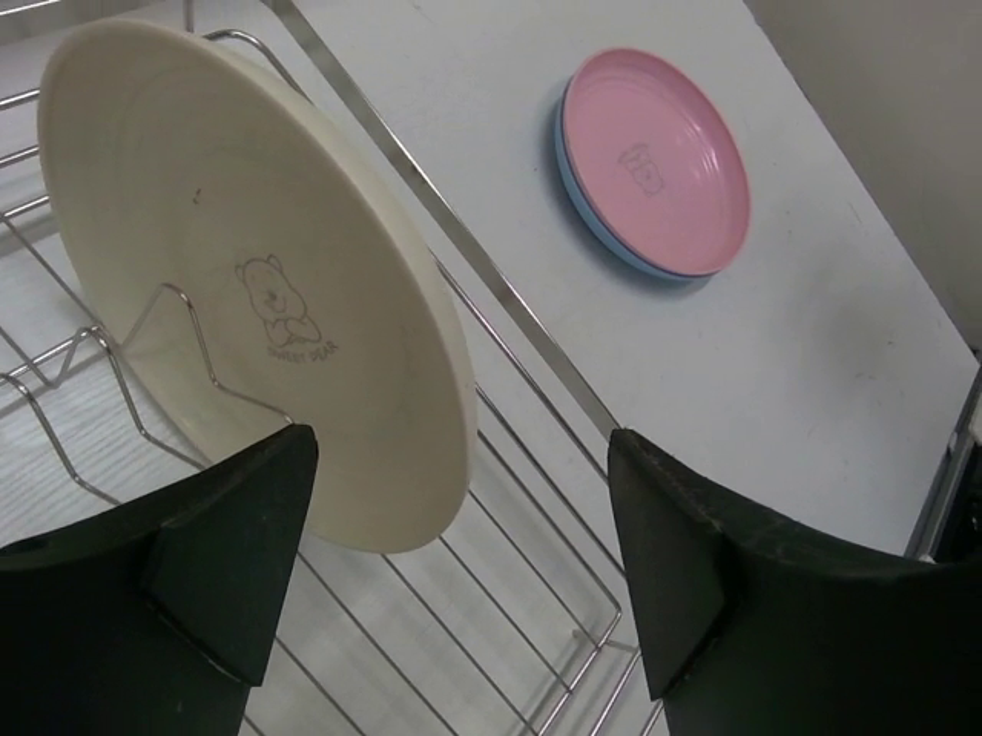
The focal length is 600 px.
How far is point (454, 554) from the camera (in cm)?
34.4
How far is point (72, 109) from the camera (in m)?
0.19
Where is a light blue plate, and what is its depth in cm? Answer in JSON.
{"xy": [577, 198], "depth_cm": 44.9}
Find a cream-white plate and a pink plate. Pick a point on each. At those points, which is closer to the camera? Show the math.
Cream-white plate: pixel (195, 177), depth ≈ 19.3 cm
Pink plate: pixel (655, 161), depth ≈ 51.9 cm
Compare the depths: 19.3 < 51.9
Closer to the camera: cream-white plate
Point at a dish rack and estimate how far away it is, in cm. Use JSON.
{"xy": [441, 637], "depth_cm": 33.1}
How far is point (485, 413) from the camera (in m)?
0.38
